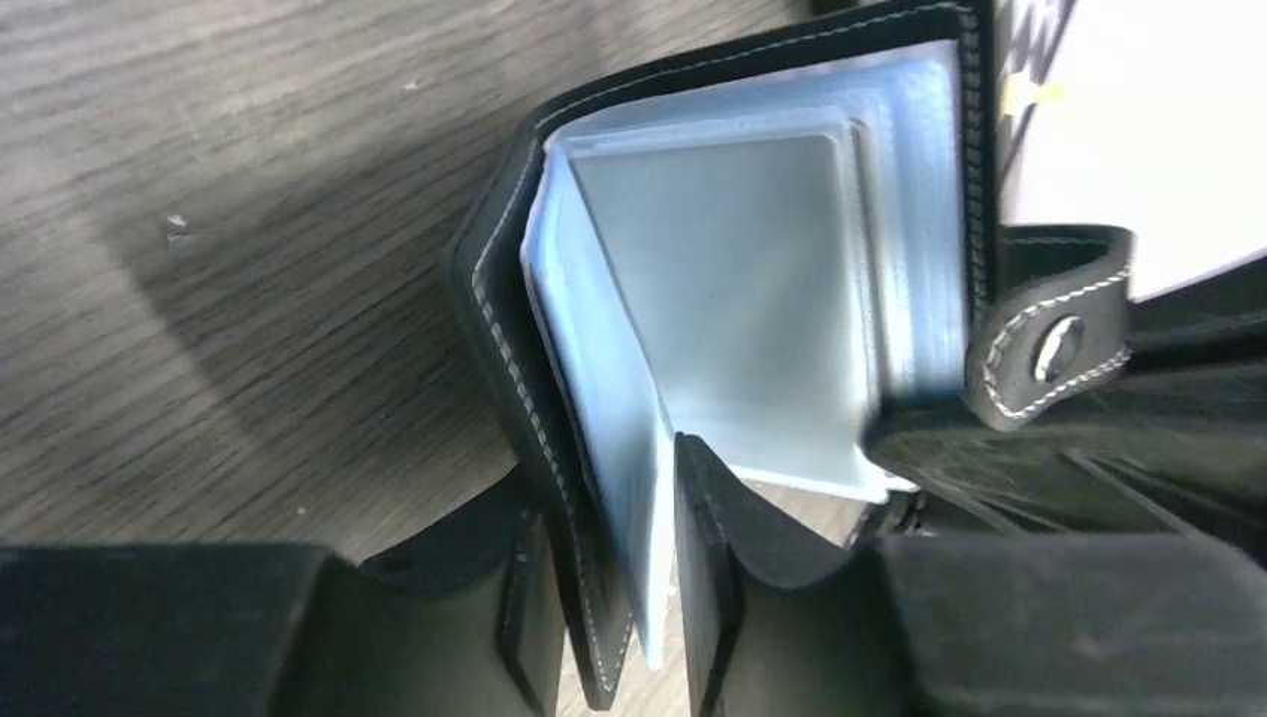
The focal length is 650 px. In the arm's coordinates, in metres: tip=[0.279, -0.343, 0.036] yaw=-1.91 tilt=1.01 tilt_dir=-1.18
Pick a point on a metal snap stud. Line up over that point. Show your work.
Metal snap stud: pixel (1063, 342)
Going straight down, the gripper lands at: (556, 418)
Gap right in the image ≈ -0.005 m (as if seen from straight overhead; perspective puts the point's pixel right of the landing spot)
Gap up in the image ≈ 0.038 m
Image right, in the arm's axes = (cos(yaw), sin(yaw)) = (cos(-1.91), sin(-1.91)) = (-0.333, -0.943)
Image up, in the arm's axes = (-sin(yaw), cos(yaw)) = (0.943, -0.333)
Move = gap right · image right + gap up · image up = -0.005 · (-0.333, -0.943) + 0.038 · (0.943, -0.333) = (0.037, -0.008) m
Goal = tip + move = (0.279, -0.343) + (0.037, -0.008) = (0.316, -0.351) m
Length of the move = √(0.037² + (-0.008)²) = 0.038 m
Already lined up (within 0.02 m)? 0.038 ≥ 0.02, so no
